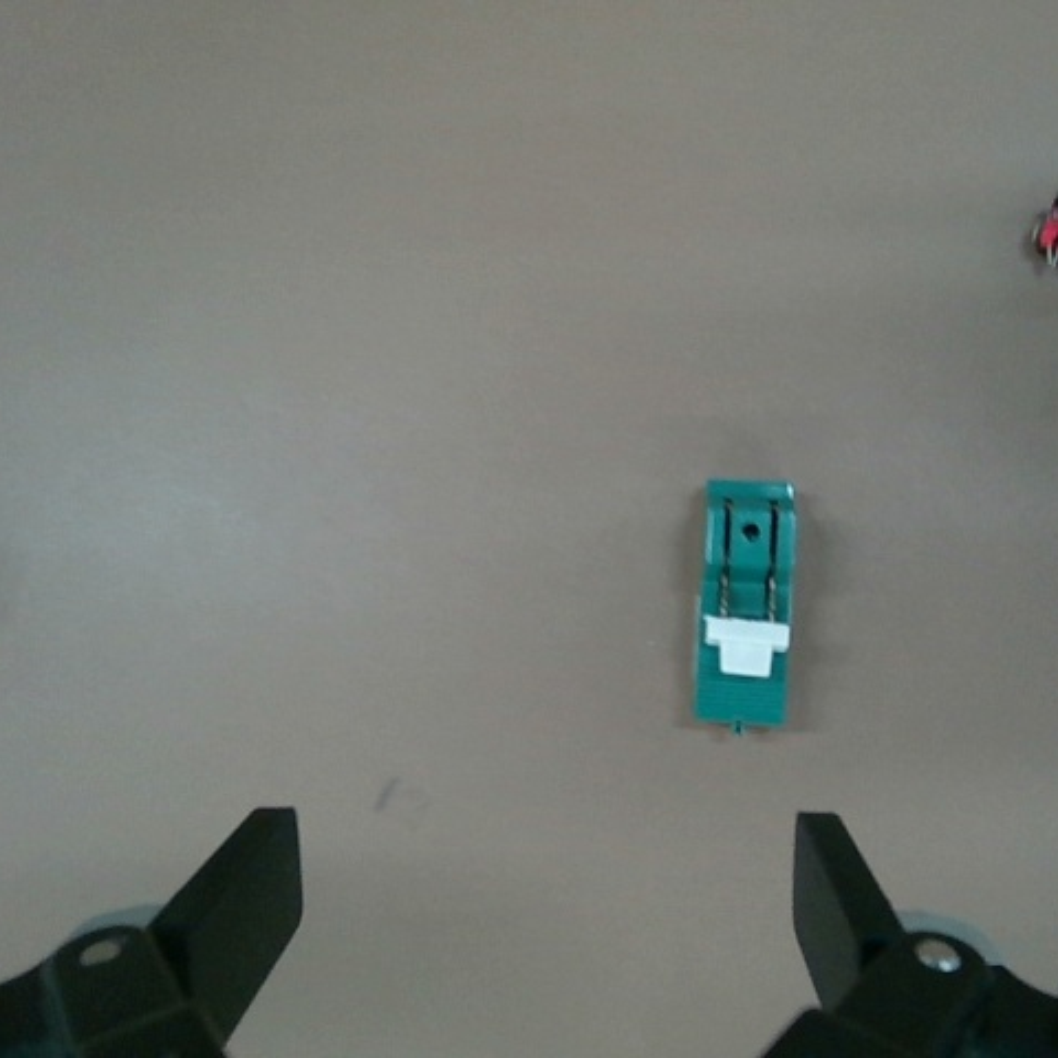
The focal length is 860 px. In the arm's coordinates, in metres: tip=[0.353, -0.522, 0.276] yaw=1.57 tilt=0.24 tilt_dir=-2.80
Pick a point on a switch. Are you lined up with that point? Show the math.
Switch: pixel (748, 602)
Spot straight below the gripper: (627, 733)
Error right in the picture ≈ 0.061 m
Error up in the picture ≈ 0.063 m
Picture right, in the arm's axes = (cos(yaw), sin(yaw)) = (cos(1.57), sin(1.57)) = (0.001, 1.000)
Picture up, in the arm's axes = (-sin(yaw), cos(yaw)) = (-1.000, 0.001)
Move = error right × picture right + error up × picture up = 0.061 × (0.001, 1.000) + 0.063 × (-1.000, 0.001) = (-0.063, 0.061) m
Target = tip + move = (0.353, -0.522) + (-0.063, 0.061) = (0.290, -0.461) m
Length of the move = √((-0.063)² + 0.061²) = 0.088 m
Lined up (within 0.02 m)? 0.088 ≥ 0.02, so no
